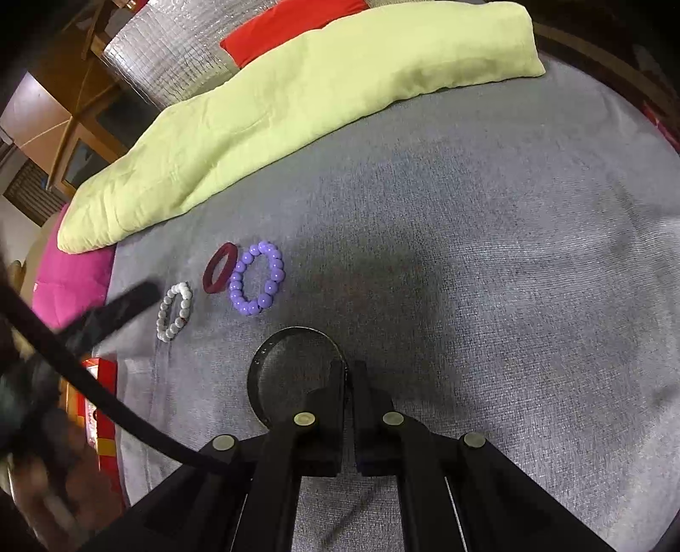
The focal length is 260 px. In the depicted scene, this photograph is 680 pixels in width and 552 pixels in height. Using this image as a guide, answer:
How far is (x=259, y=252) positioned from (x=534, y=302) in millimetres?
183

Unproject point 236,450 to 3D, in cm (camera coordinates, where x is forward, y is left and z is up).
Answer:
(6.0, 3.0, -4.3)

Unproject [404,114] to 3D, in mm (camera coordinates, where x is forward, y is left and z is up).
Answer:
(198, -58, 176)

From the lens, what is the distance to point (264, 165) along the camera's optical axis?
25.8 cm

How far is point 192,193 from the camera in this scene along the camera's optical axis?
0.954 feet

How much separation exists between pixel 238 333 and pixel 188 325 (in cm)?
7.6

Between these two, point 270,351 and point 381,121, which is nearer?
point 270,351

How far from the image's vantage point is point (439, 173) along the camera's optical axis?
0.509ft

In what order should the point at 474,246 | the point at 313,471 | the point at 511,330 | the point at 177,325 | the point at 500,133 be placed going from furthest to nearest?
the point at 177,325
the point at 500,133
the point at 474,246
the point at 511,330
the point at 313,471

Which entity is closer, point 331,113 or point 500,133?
point 500,133

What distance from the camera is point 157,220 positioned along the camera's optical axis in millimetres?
316

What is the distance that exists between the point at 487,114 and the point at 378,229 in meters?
0.159

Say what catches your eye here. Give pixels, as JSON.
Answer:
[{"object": "black bangle", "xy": [271, 344]}]

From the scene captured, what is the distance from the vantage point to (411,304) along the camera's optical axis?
0.425ft

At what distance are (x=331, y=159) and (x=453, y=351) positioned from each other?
0.618ft

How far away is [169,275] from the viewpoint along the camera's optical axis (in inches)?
10.26

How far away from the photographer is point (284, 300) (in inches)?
6.47

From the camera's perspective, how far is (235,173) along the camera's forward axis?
269 mm
